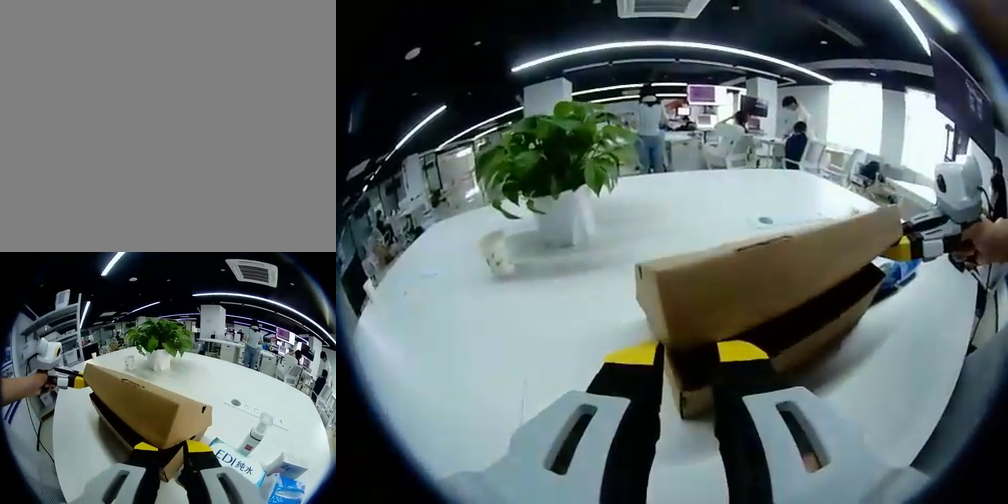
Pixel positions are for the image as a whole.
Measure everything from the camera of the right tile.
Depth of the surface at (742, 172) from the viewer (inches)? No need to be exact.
41 in
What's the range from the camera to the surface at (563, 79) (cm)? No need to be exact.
360 cm
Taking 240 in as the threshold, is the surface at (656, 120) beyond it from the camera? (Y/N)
N
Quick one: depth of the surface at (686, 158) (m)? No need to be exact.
3.04 m
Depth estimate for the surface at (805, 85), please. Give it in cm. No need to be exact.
438 cm
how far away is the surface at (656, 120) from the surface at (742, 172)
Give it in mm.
1899 mm
